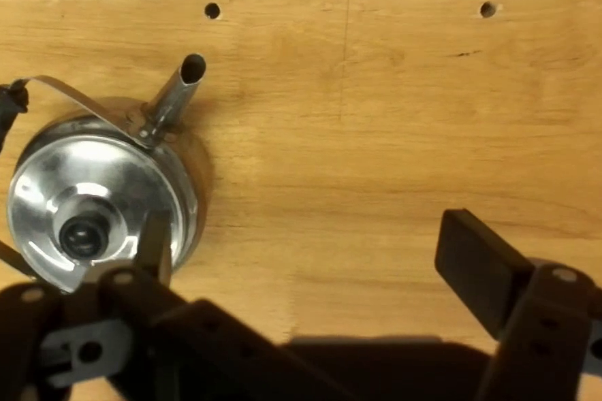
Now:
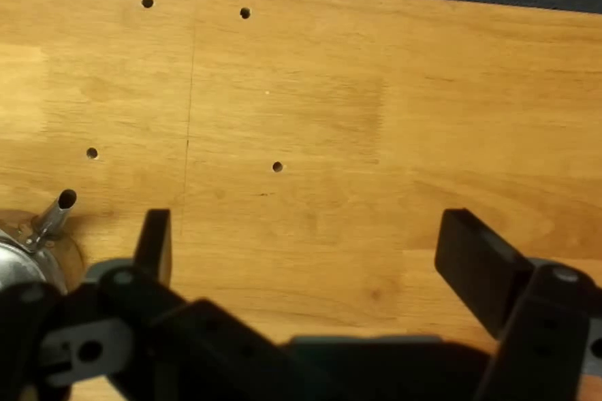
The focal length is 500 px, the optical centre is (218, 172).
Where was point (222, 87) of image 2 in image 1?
out of view
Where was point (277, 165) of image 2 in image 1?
[487, 6]
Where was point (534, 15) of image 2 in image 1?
out of view
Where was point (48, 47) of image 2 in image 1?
out of view
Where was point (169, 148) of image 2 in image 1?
out of view
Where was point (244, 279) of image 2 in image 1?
[427, 178]
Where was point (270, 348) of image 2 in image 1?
on the gripper
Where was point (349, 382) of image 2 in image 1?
on the gripper
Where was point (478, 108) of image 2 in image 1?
out of view
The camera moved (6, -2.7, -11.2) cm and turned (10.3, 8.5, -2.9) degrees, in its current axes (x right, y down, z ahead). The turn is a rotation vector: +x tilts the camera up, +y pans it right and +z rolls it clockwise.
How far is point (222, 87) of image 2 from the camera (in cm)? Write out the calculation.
Same point in image 1: out of view, so can't triangulate
Depth by eye ≈ 41.3 cm
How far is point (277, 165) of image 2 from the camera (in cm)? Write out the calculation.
Same point in image 1: (487, 6)
Lens distortion: small
Without the rotation = (487, 6) rotated by (-10.3, -8.5, 2.9) degrees = (395, 119)
Disparity in x = 395 − 277 = 118 px
Pixels from centre = 395 − 218 = 177 px
Depth = (focal length × move right − pixels from centre × move ahead) / disparity = (500 × 6 − 177 × (-11.2)) / 118 = (3000 − (-1982.4)) / 118 = 4982.4 / 118 = 42.2 cm
